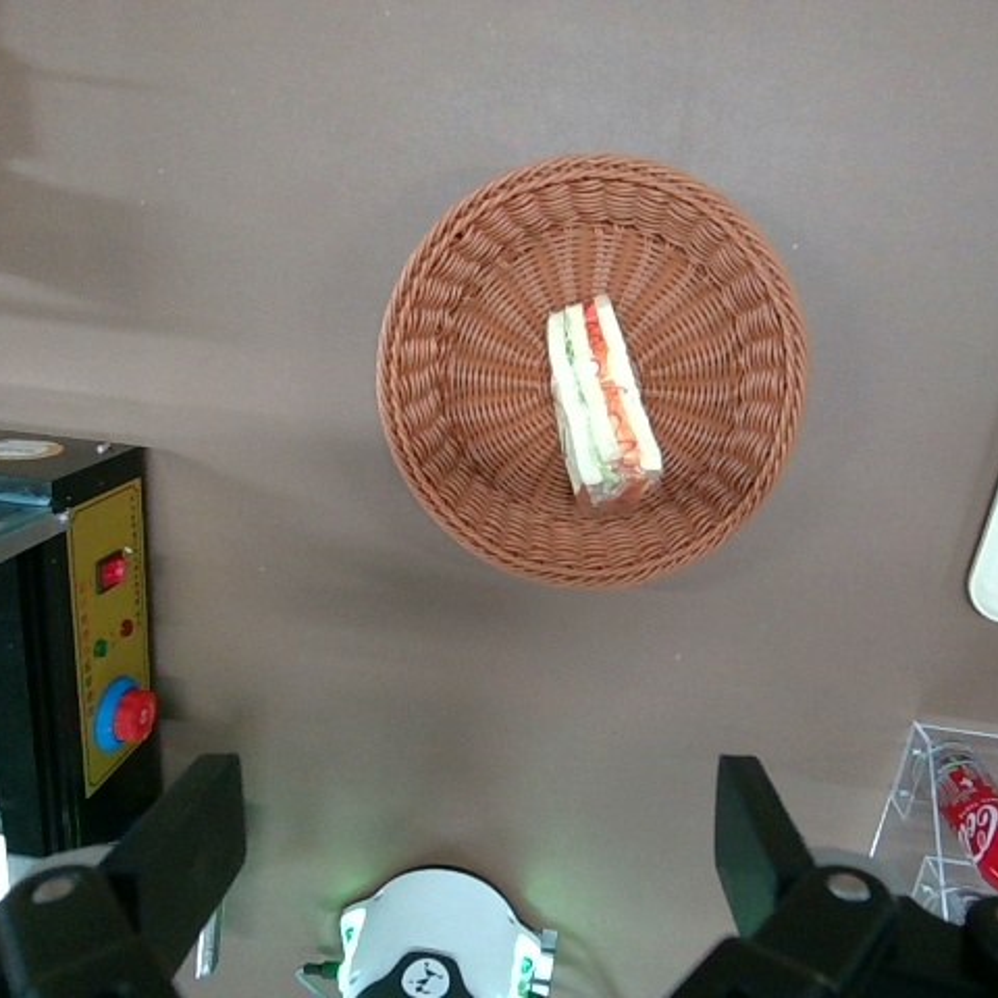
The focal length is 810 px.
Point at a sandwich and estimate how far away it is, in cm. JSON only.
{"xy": [601, 406], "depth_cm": 50.4}
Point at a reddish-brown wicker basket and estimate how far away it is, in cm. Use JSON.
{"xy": [460, 273], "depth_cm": 56.3}
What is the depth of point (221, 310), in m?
0.602
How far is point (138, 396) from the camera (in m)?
0.625
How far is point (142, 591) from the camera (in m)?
0.646
